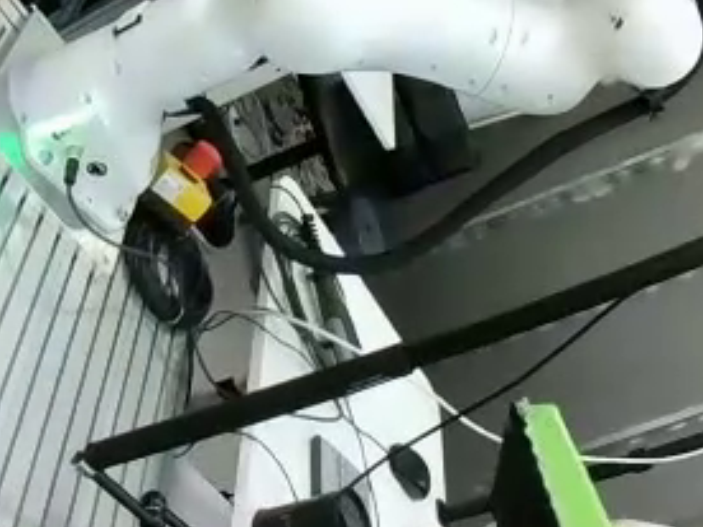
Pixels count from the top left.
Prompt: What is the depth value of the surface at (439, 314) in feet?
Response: 11.2 feet

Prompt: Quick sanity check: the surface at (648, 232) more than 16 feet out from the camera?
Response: No

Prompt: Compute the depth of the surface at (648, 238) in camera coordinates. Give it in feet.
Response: 10.8 feet

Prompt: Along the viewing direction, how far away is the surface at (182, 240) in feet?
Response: 3.8 feet

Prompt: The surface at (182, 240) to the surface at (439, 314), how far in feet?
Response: 7.7 feet

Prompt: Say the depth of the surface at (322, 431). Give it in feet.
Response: 4.0 feet

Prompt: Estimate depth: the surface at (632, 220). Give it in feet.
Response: 11.1 feet

